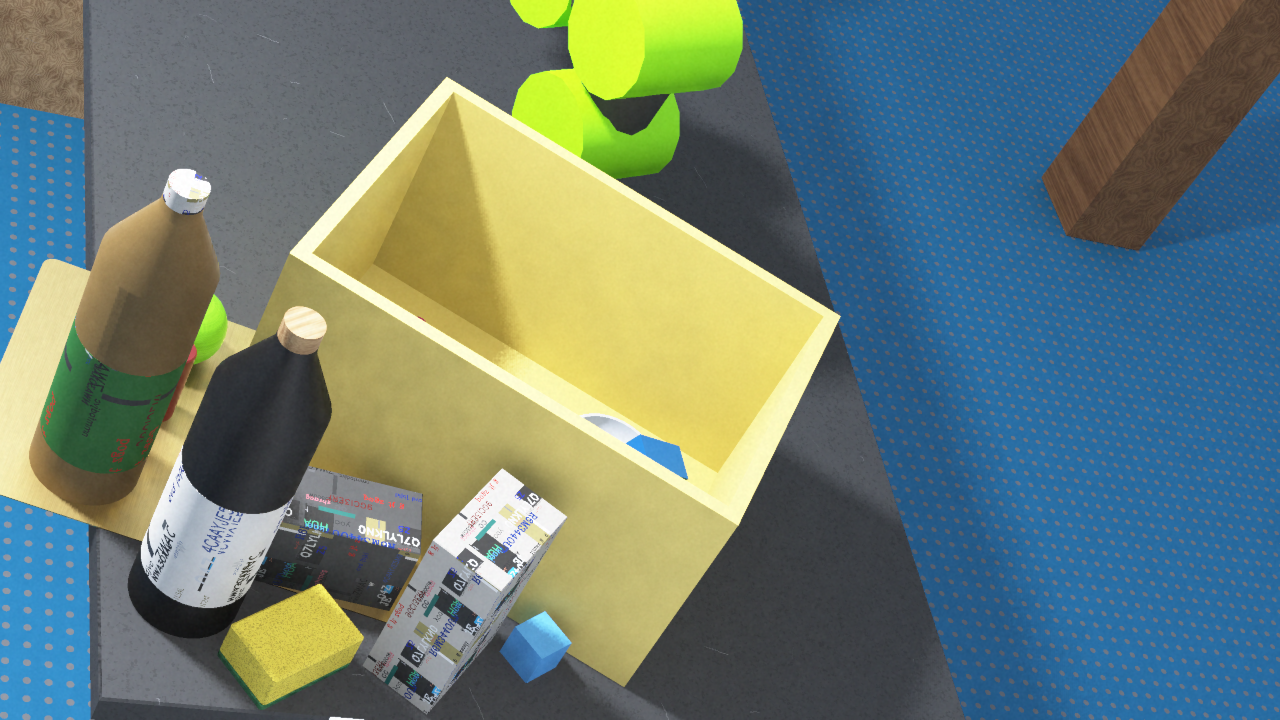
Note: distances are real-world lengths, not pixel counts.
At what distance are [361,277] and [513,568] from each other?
0.478 m

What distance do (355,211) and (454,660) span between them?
0.372m

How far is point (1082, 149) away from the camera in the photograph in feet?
14.111

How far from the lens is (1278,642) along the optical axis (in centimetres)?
371.8

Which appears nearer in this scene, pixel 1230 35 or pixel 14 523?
pixel 14 523

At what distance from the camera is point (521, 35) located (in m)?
2.367

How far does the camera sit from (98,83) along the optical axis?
2034mm

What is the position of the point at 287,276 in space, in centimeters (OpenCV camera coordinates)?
(-27.1, -6.4, 167.0)

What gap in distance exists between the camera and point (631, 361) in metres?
1.976

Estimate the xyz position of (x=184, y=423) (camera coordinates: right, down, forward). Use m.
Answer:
(-0.376, 0.052, 1.794)

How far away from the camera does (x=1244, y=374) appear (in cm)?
424.0

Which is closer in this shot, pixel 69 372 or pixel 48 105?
pixel 69 372

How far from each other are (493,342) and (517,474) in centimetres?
32.7

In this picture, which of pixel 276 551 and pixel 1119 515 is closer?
pixel 276 551

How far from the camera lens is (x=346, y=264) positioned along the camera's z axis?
6.118ft

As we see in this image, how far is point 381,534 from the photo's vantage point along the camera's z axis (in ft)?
5.566

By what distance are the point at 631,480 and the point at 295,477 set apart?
0.267 m

